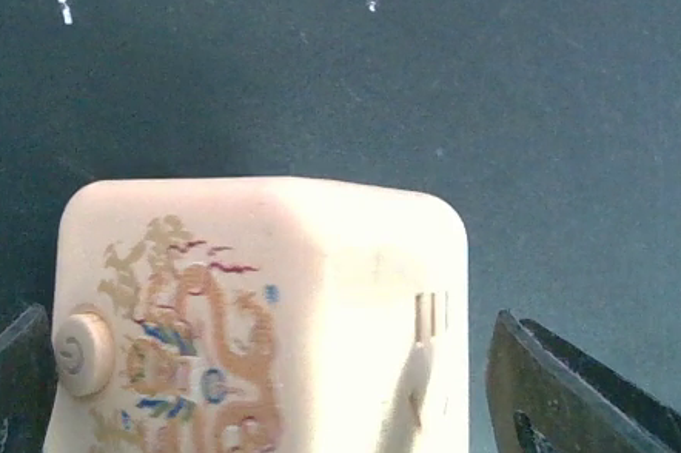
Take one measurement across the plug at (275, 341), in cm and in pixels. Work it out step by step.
Physical size ~ 6.3 cm
Opposite edges: (53, 341), (467, 341)
Size in the image = 467 - 53 = 414 px
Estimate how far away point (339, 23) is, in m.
0.17
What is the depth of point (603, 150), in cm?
20.5
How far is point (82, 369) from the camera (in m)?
0.08
